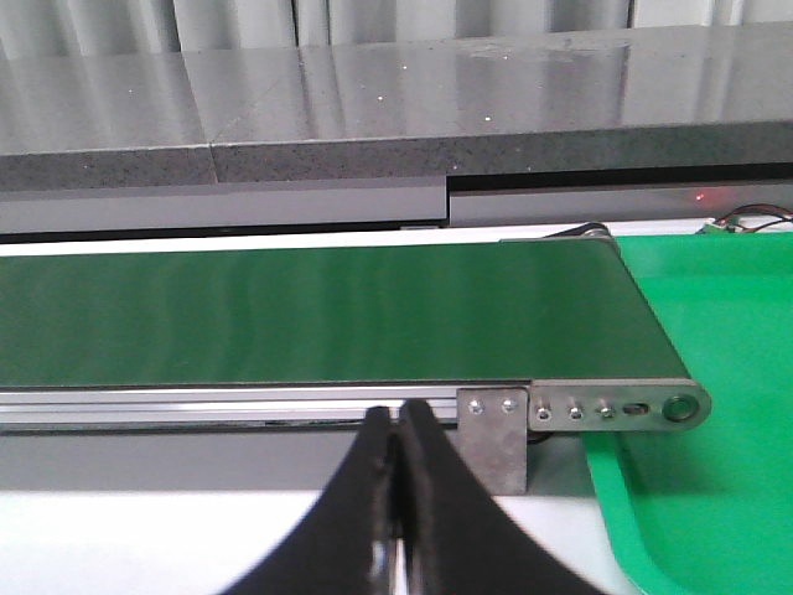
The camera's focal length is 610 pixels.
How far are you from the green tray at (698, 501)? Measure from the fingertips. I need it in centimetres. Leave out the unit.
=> 25.0
